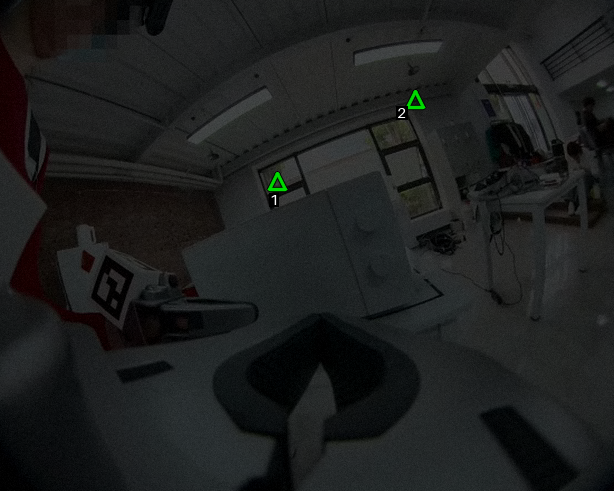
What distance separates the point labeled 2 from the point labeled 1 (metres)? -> 3.24 metres
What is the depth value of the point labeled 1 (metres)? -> 3.35 metres
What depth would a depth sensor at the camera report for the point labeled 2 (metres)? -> 2.13 metres
